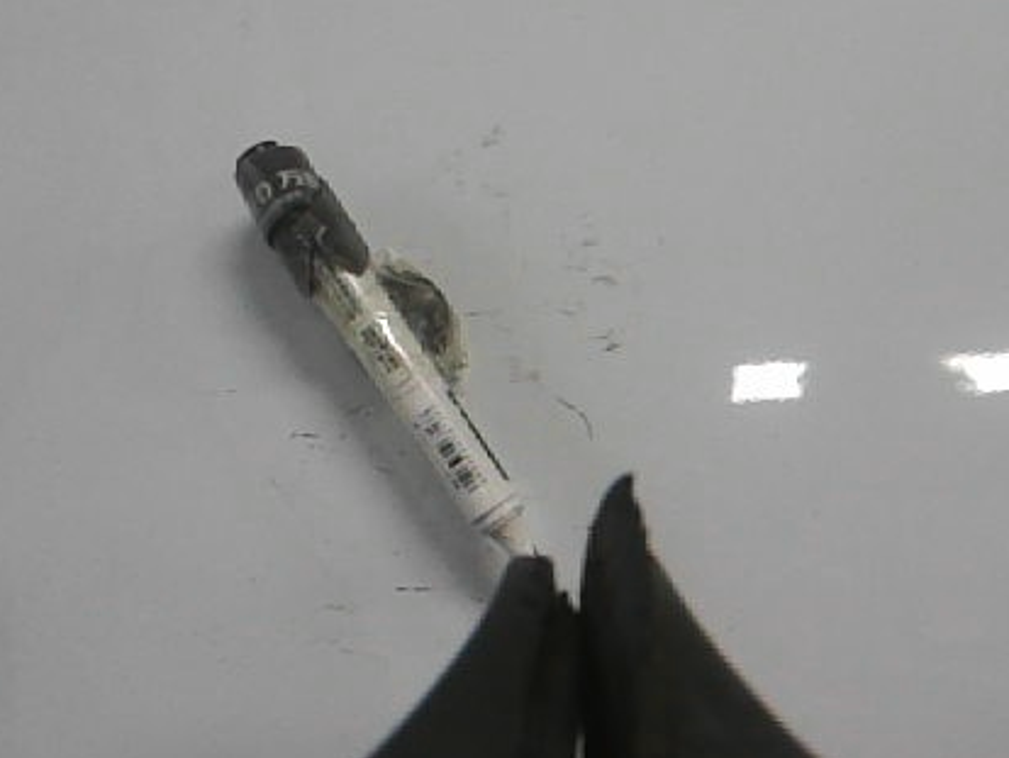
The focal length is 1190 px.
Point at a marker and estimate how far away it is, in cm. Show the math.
Pixel: (291, 203)
Endpoints: (365, 366), (418, 331)
Span in the image = √((418 − 365)² + (366 − 331)²) = 64 px
Physical span ≈ 1.6 cm
Distance from the camera = focal length × physical span / span in the image = 1190 × 1.6 / 64 = 29.8 cm
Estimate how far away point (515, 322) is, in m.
0.327
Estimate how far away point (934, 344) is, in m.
0.321
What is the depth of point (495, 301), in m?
0.328
